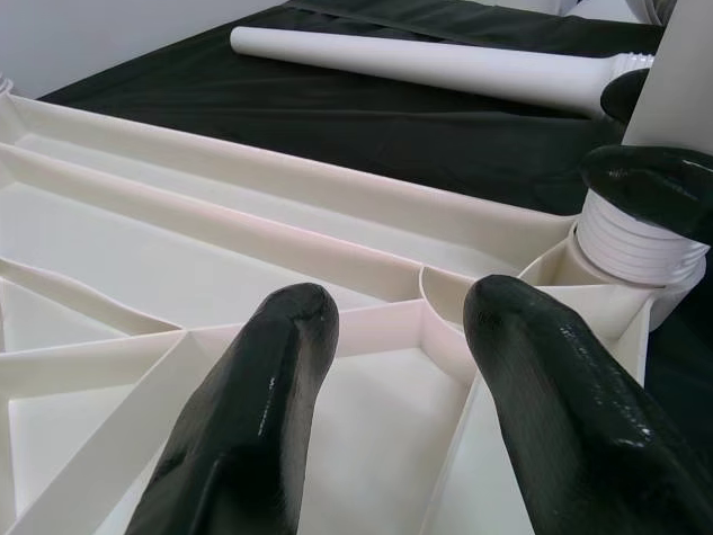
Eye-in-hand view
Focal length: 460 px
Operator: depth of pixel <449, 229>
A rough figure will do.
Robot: It's roughly 24 cm from the lens.
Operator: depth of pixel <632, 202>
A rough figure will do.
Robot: It's roughly 15 cm from the lens.
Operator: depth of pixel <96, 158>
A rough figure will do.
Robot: It's roughly 34 cm from the lens.
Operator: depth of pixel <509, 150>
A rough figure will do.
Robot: It's roughly 32 cm from the lens.
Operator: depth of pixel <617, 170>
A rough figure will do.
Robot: It's roughly 15 cm from the lens.
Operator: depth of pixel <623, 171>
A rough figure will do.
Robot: It's roughly 15 cm from the lens.
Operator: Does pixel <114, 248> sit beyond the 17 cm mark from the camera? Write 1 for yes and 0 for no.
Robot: 1
